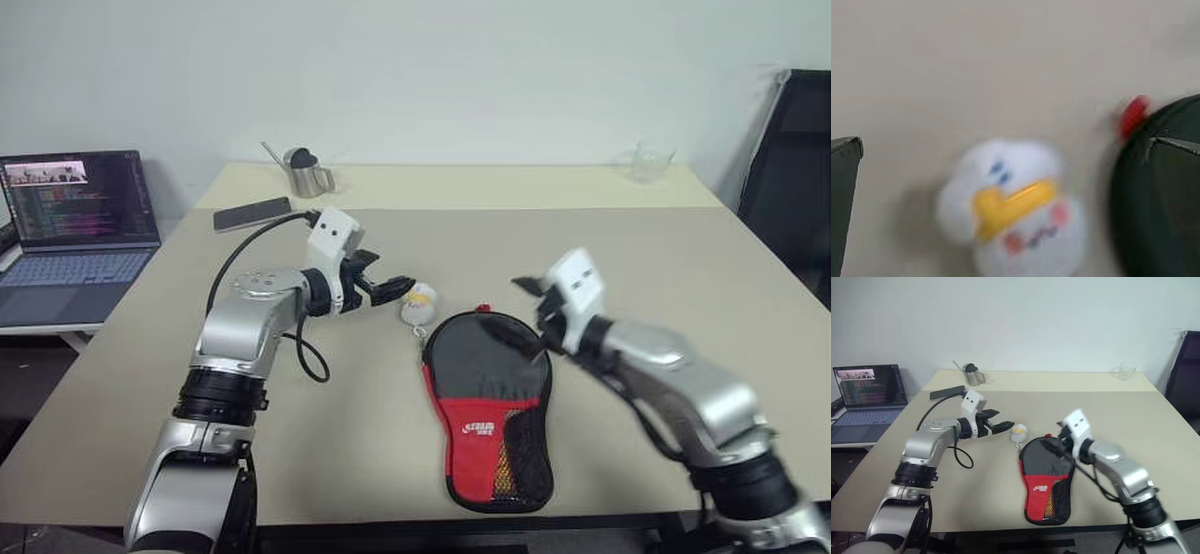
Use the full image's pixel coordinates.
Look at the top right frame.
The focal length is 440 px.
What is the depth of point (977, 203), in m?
0.191
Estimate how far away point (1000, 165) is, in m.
0.202
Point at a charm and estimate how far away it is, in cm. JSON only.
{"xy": [1015, 220], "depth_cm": 18.6}
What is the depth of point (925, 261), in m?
0.199
